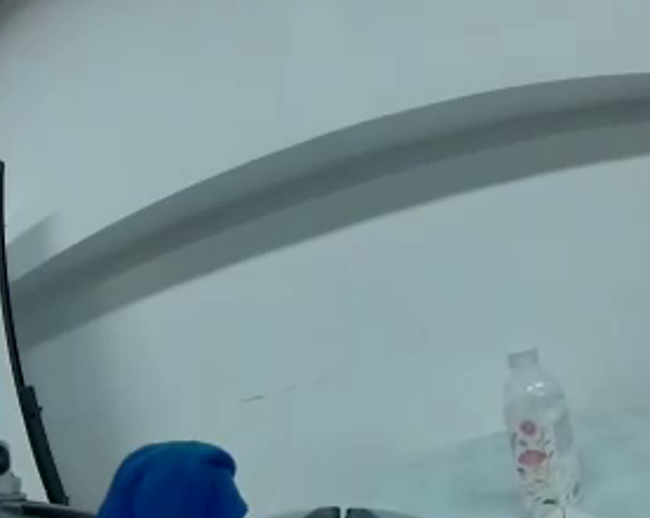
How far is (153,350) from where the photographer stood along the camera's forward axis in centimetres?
87.9

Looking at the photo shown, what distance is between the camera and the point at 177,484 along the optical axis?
0.415 feet

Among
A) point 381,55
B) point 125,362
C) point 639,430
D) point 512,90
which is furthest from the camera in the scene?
point 125,362

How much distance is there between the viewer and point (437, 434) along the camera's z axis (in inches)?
28.35

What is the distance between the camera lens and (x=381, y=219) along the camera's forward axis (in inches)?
33.11

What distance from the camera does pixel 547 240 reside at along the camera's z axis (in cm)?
76.5

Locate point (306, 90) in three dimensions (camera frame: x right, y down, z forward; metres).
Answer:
(-0.044, -0.375, 0.772)

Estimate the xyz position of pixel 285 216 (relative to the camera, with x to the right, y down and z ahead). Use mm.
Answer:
(-98, -105, 882)

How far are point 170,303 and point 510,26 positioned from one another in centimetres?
108.4

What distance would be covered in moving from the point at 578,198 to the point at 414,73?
0.497 meters

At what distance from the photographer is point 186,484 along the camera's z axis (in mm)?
127

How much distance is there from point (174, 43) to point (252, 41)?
23.0cm

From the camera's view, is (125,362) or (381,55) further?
(125,362)

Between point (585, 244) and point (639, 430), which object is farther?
point (585, 244)

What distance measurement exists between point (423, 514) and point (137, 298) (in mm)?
869

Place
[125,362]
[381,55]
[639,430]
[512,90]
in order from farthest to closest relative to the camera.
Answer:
[125,362]
[381,55]
[512,90]
[639,430]

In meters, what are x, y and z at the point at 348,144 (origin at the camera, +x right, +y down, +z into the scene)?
(0.051, -0.260, 0.797)

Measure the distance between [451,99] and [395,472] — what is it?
81.5cm

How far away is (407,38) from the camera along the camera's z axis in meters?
0.762

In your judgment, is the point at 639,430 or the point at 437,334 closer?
the point at 639,430

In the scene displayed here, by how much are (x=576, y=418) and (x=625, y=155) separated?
0.705 m

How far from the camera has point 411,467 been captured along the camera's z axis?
26.22 inches

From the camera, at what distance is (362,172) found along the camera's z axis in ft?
2.857
